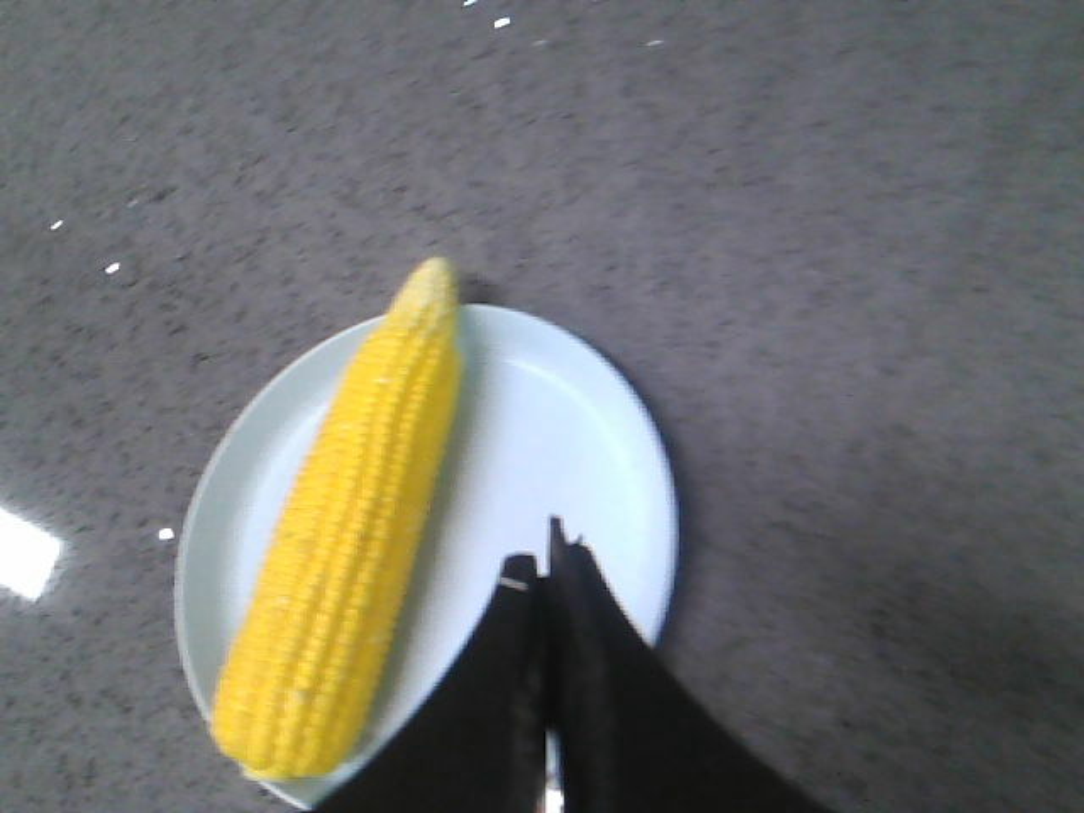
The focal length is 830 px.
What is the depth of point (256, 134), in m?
0.406
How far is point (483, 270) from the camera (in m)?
0.352
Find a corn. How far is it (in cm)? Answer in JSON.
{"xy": [307, 659], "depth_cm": 26.6}
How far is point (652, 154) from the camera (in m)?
0.355
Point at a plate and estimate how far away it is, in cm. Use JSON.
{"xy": [554, 436], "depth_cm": 31.4}
